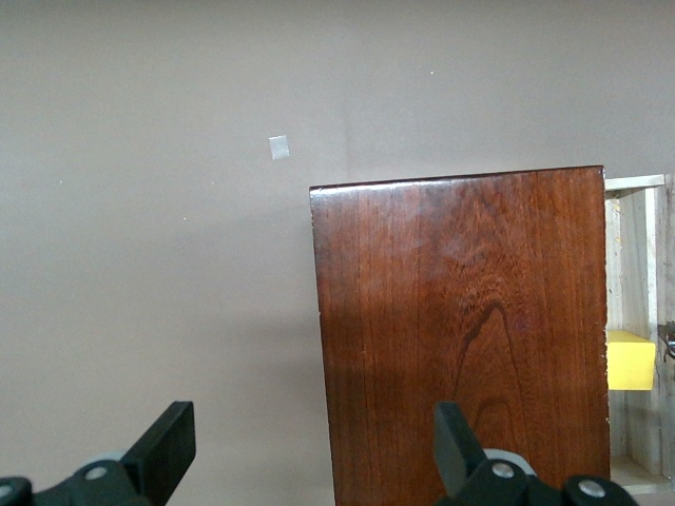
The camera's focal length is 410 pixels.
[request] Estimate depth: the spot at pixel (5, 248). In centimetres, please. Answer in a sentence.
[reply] The distance from the camera to the spot at pixel (5, 248) is 58.3 centimetres.
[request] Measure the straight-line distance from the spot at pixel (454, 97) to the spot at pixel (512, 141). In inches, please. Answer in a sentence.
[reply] The straight-line distance between the spot at pixel (454, 97) and the spot at pixel (512, 141) is 3.9 inches.
